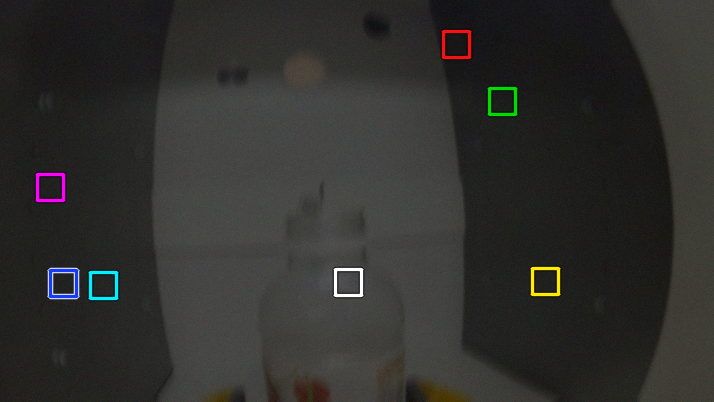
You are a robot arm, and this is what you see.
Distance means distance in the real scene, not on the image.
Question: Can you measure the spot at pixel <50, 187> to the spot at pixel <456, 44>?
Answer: Around 45.5 centimeters

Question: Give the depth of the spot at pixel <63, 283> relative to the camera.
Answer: Around 15.7 centimeters

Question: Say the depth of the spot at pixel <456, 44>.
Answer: Around 40.3 centimeters

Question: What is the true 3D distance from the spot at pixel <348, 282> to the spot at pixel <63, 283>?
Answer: Around 17.8 centimeters

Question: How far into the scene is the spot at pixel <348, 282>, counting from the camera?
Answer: Around 13.1 centimeters

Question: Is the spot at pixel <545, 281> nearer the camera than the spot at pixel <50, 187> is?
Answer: No

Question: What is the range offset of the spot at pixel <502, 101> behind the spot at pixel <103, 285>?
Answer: Around 12.2 centimeters

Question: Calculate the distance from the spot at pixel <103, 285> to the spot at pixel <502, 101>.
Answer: Around 41.1 centimeters

